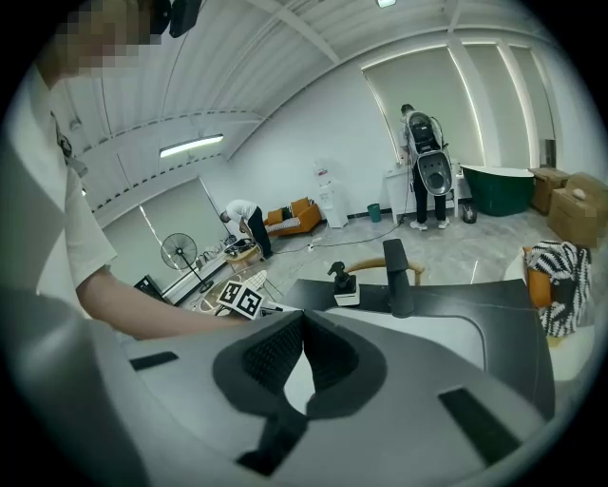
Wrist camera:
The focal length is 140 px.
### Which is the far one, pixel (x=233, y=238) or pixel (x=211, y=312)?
Pixel (x=233, y=238).

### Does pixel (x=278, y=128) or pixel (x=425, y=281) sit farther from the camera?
Pixel (x=278, y=128).

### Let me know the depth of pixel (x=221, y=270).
About 3.27 m.

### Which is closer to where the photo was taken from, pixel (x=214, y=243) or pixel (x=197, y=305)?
Pixel (x=197, y=305).

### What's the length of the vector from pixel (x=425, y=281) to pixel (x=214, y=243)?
About 4.40 m.

